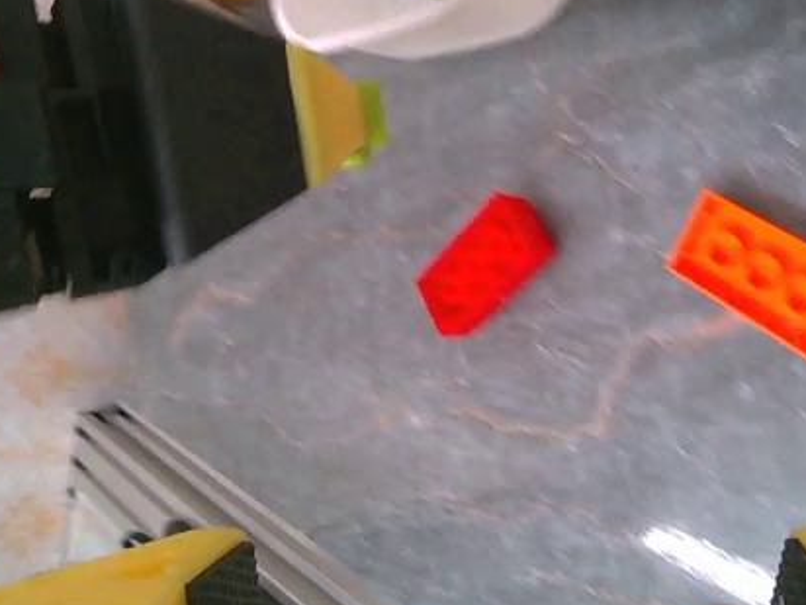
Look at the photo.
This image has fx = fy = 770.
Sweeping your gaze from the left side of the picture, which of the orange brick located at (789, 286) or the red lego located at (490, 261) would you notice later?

The orange brick

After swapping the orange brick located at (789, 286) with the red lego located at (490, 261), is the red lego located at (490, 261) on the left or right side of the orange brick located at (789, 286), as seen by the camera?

Right

